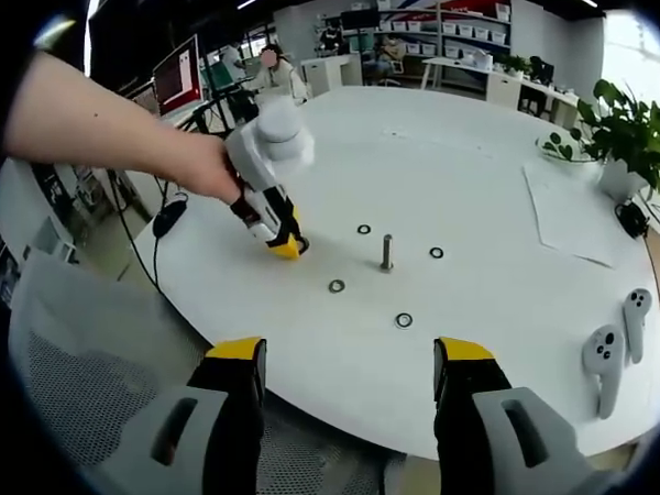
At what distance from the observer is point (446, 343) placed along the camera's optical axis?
0.301ft

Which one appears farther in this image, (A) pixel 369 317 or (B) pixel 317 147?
(B) pixel 317 147

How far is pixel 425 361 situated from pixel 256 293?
22.5 cm

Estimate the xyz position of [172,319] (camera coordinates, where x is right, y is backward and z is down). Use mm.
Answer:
(-264, -309, 122)

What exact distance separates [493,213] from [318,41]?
5.444 m

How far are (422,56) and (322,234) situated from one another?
5775 millimetres

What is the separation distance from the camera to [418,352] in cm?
21.5

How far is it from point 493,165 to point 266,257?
496 mm

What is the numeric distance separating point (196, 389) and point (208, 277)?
304mm

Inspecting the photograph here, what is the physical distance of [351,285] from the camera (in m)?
0.284

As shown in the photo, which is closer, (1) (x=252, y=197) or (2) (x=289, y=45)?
(1) (x=252, y=197)

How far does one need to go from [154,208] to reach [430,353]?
2374mm

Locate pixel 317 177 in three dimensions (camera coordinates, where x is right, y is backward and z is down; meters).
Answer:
(-0.026, -0.451, -0.140)

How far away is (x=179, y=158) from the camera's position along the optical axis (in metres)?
0.174

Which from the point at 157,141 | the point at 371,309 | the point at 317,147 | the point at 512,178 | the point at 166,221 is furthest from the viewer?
the point at 317,147

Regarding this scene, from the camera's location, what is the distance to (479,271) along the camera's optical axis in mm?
258

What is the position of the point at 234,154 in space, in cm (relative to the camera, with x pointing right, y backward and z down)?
(-8.8, -18.8, -8.4)

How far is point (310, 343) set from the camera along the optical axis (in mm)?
244

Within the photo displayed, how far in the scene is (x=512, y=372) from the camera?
0.551 ft

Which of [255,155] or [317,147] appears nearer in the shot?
[255,155]

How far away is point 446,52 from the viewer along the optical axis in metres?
3.268

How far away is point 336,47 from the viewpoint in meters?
3.454

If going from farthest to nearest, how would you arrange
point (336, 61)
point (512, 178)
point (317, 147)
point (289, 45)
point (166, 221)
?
point (289, 45)
point (336, 61)
point (317, 147)
point (166, 221)
point (512, 178)
